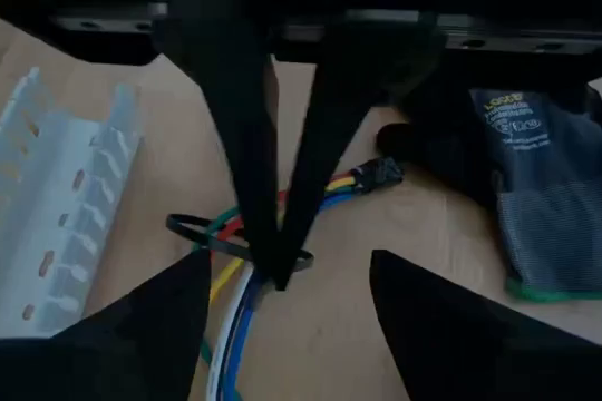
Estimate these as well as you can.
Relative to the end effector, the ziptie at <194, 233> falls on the left.
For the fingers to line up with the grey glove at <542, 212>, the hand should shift 17.2 cm right.
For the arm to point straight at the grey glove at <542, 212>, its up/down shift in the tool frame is 3.1 cm down.
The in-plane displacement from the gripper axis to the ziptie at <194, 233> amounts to 4.5 cm left and 3.3 cm down.
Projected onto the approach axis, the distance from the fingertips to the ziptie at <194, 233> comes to 8.8 cm.
